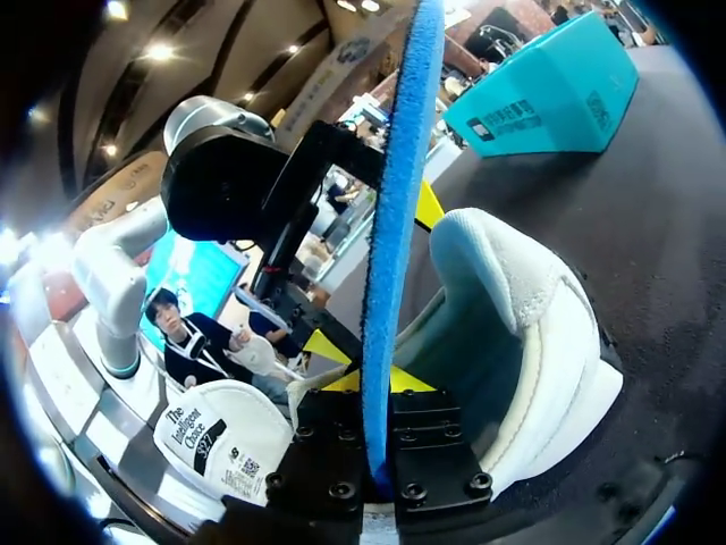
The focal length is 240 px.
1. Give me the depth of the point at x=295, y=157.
12.5 centimeters
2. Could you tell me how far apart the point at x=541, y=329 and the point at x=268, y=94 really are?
735.7 centimeters
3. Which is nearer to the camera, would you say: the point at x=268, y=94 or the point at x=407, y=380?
The point at x=407, y=380
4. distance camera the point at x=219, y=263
119.1 centimeters
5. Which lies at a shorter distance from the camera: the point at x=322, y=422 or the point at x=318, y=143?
The point at x=322, y=422
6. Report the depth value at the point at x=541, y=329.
6.7 centimeters
